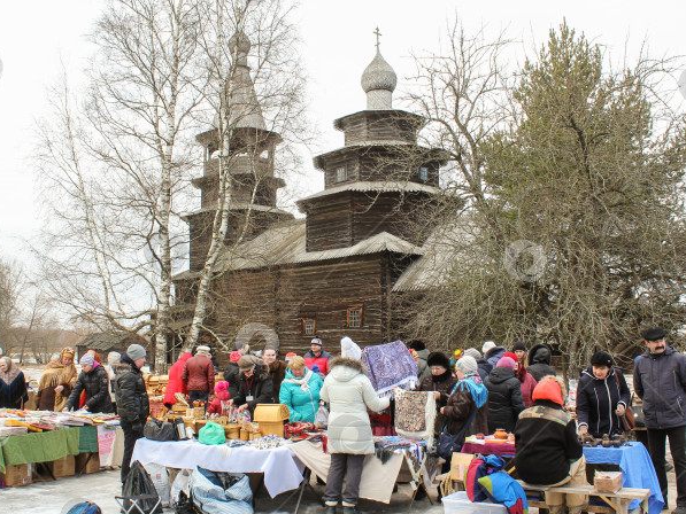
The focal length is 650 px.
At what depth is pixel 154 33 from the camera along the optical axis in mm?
16035

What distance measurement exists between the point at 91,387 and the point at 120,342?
8.65 m

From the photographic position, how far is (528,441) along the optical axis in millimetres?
5546

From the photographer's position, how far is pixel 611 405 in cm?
686

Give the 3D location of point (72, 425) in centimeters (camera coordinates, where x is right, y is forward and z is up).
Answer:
(-360, 846, -224)

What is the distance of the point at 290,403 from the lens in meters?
7.72

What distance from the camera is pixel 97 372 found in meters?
9.59

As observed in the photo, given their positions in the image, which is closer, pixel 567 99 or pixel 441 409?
pixel 441 409

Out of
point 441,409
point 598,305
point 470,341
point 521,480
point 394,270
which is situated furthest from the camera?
point 394,270

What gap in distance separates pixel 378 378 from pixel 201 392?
2794 millimetres

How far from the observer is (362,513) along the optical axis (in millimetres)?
6509

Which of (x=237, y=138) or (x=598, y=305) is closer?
(x=598, y=305)

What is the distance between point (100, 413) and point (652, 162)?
11234 millimetres

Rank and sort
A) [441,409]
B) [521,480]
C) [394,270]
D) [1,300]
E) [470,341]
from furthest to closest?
1. [1,300]
2. [394,270]
3. [470,341]
4. [441,409]
5. [521,480]

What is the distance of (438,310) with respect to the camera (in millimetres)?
15278

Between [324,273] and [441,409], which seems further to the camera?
[324,273]

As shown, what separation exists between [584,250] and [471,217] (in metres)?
3.12

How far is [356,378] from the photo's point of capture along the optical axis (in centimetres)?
651

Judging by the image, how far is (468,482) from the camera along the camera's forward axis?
17.3 ft

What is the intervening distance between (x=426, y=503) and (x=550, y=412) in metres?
2.31

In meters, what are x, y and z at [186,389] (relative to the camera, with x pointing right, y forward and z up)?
(-2.38, 9.72, -2.02)

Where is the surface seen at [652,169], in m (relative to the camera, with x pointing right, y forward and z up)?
(6.06, 12.94, 1.72)

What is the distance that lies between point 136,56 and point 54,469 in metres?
10.9
